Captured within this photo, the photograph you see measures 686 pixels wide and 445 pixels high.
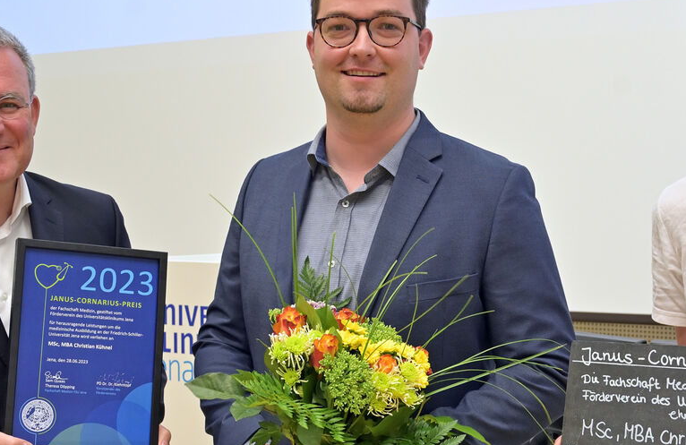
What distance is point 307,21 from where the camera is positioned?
167 inches

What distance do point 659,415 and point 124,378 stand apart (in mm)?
939

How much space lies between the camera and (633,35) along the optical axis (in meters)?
3.43

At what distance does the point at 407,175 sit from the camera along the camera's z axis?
70.6 inches

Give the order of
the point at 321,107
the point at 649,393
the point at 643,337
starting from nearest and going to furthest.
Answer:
the point at 649,393 → the point at 643,337 → the point at 321,107

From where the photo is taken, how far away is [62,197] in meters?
2.07

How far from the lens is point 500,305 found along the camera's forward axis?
5.58 feet

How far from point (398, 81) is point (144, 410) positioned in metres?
0.76

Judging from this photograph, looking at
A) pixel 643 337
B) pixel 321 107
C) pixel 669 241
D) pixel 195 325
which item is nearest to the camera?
pixel 669 241

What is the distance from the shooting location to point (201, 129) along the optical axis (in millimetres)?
4625

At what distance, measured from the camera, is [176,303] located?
282 centimetres

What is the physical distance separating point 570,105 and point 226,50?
165 cm

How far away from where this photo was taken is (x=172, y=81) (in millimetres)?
4663

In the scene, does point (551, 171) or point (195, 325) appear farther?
point (551, 171)

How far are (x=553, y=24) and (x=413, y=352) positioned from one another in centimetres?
238

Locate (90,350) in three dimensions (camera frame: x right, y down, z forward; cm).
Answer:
(-46, 23, 179)

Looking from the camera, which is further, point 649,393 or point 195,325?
point 195,325

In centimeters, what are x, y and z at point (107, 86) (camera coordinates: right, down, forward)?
(-116, -67, 492)

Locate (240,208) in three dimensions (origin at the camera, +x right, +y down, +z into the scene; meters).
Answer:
(-0.21, -0.03, 2.02)

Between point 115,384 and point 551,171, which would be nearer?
point 115,384

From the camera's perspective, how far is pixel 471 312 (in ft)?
5.62

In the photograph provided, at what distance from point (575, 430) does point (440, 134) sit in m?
0.67

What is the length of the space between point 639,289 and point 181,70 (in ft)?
7.68
